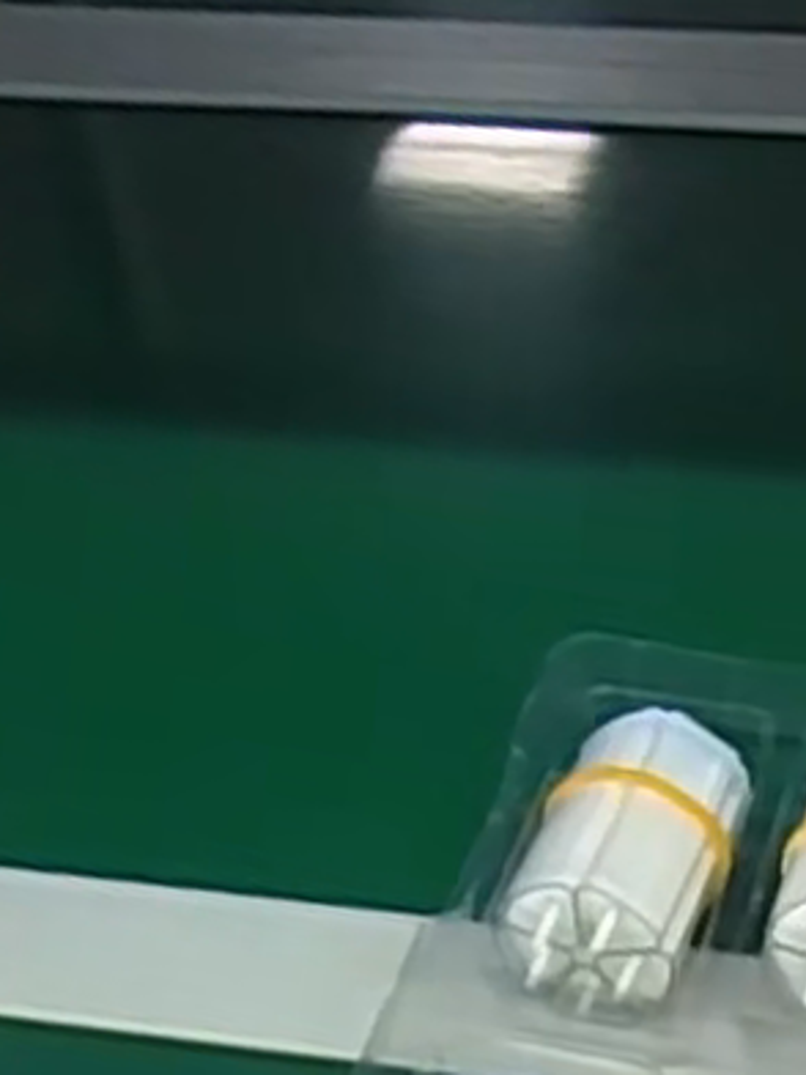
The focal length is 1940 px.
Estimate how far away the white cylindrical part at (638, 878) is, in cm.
40.3
